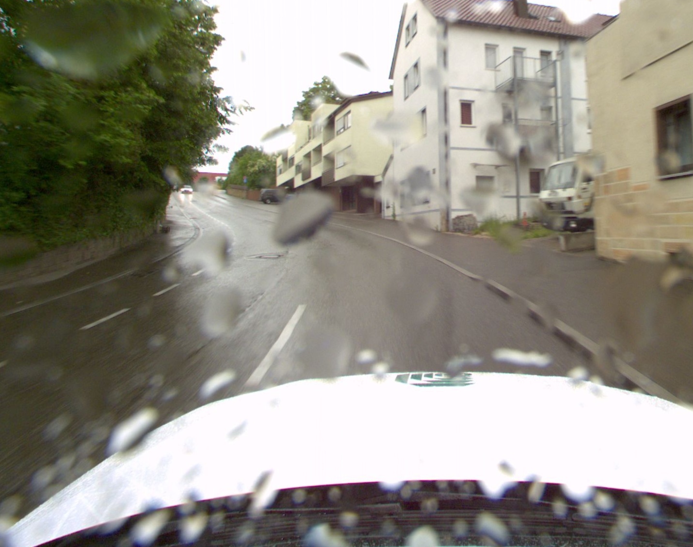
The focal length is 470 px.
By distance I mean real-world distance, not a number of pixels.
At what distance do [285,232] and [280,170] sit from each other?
45703 millimetres

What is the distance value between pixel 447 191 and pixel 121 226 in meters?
11.4

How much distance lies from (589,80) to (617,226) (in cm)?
319

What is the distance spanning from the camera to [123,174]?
1430cm

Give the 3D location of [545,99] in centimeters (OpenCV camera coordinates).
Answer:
(887, -757, 1900)

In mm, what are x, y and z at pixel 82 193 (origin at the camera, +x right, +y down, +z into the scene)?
(-6397, -2051, 12775)

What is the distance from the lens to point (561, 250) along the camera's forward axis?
10.6 metres

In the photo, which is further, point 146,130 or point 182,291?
point 146,130

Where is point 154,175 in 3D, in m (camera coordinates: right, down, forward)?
(-5.67, -3.01, 15.18)

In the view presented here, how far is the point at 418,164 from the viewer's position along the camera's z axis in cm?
2126

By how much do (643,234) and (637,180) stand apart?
38.3 inches

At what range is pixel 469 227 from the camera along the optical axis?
736 inches

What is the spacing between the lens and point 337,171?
38.1 m

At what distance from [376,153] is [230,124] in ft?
64.1

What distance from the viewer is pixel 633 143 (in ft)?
25.0

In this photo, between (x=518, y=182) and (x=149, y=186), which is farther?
(x=518, y=182)

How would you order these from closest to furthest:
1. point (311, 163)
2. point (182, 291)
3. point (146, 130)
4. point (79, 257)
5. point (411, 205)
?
1. point (182, 291)
2. point (79, 257)
3. point (146, 130)
4. point (411, 205)
5. point (311, 163)

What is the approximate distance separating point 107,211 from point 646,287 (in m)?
13.3

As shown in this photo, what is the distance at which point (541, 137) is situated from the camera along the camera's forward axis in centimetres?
1742

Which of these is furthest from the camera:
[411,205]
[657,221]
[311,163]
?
[311,163]

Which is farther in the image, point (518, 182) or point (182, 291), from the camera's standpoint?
point (518, 182)

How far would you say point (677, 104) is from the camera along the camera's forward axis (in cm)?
643

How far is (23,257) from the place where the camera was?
34.9 ft
